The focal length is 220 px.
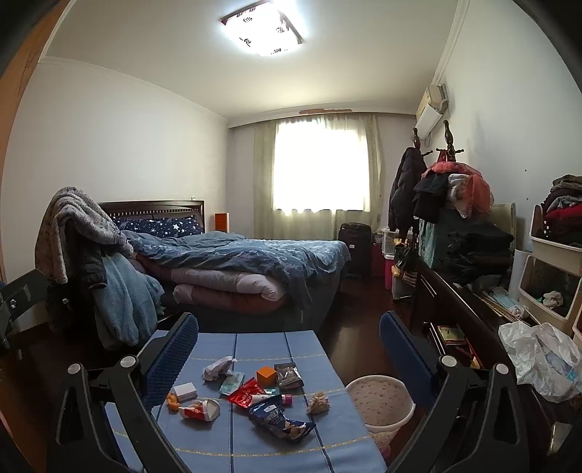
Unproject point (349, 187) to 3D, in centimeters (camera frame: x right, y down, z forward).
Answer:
(91.9, -92.7, 312.1)

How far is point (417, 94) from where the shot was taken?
2034mm

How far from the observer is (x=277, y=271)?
815mm

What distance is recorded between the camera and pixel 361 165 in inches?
118.31

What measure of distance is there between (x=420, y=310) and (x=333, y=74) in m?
2.632

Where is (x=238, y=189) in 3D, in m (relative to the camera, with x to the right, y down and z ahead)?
(-0.852, -1.067, 3.698)

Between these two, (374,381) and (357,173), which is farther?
(357,173)

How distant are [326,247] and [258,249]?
100.5 centimetres

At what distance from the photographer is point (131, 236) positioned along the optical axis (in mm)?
1236

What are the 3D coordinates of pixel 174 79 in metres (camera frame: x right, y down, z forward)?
(-1.401, -2.125, 1.885)

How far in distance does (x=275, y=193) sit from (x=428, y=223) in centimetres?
271.0

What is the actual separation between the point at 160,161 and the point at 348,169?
2.629 metres

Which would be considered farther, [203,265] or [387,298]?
[387,298]

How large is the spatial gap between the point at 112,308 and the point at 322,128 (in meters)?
3.469

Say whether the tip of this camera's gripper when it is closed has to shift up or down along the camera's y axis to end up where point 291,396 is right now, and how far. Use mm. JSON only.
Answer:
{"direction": "down", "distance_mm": 280}

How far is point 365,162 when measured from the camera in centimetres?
298.0

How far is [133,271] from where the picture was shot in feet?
2.605

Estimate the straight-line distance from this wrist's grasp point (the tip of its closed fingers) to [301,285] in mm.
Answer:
699

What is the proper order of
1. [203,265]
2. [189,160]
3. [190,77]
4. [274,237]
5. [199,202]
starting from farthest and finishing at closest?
[274,237] > [199,202] > [189,160] > [190,77] > [203,265]

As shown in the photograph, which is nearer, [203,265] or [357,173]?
[203,265]

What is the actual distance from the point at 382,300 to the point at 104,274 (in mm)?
2384

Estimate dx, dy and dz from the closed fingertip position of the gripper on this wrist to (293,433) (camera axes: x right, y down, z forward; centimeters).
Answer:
(1.0, 28.7, 16.7)

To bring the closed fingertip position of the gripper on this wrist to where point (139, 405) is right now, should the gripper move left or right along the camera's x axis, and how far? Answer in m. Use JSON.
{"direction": "left", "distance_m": 0.045}

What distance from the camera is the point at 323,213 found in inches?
130.32

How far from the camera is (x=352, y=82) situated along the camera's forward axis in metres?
2.133

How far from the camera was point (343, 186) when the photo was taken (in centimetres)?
314.8

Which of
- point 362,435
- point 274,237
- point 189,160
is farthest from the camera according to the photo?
point 274,237
